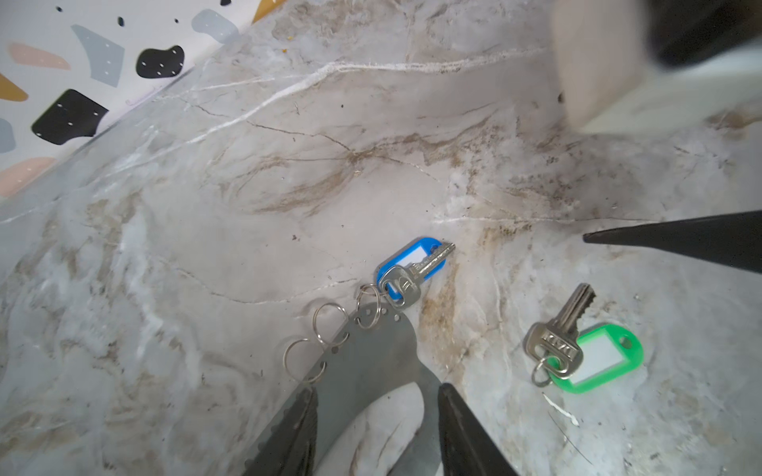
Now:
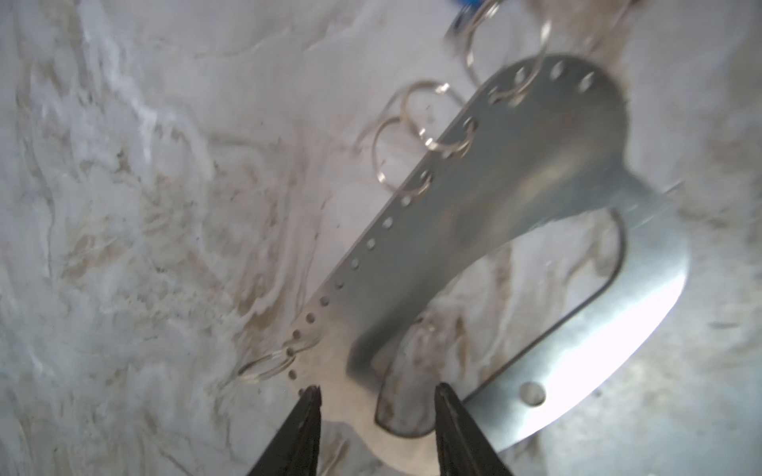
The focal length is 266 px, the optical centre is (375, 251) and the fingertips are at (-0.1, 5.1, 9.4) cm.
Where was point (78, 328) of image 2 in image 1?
out of view
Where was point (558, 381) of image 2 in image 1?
out of view
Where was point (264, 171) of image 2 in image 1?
[243, 392]
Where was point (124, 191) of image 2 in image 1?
[101, 377]
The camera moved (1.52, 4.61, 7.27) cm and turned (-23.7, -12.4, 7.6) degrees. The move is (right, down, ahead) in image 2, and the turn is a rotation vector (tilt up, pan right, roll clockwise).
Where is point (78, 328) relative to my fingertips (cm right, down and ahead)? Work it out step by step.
Match in image 1: out of view, so can't triangulate
Estimated depth ~ 17.8 cm
Right of the camera ~ -20.0 cm
Down from the camera ~ 4.8 cm
From the fingertips = (right, down, depth) - fingertips = (-20.0, 4.8, 17.8) - (-0.1, 5.1, 9.4) = (-19.9, -0.3, 8.4) cm
Between the fingers? no
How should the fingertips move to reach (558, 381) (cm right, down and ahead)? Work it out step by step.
Match in image 1: out of view, so can't triangulate
Estimated depth ~ 8.4 cm
Right of the camera ~ 5.8 cm
Down from the camera ~ 3.8 cm
From the fingertips = (right, down, depth) - fingertips = (5.8, 3.8, 8.4) - (-0.1, 5.1, 9.4) = (5.9, -1.3, -1.0) cm
Between the fingers? no
